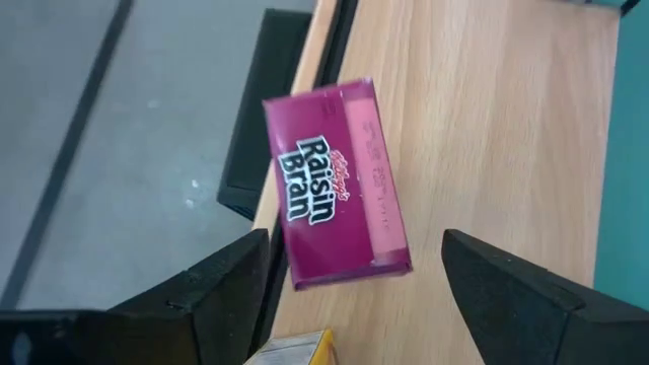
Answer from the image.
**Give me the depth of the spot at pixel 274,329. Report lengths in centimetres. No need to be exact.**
Maybe 23 cm.

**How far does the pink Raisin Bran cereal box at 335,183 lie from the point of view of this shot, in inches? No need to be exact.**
The camera is 5 in from the pink Raisin Bran cereal box at 335,183.

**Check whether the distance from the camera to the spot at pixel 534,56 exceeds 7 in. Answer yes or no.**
Yes.

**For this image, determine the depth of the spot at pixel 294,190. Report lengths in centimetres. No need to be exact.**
About 12 cm from the camera.

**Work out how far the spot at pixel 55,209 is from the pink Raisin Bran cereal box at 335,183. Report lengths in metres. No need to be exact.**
Around 1.58 m.

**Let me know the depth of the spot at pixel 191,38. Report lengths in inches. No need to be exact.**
Approximately 53 in.

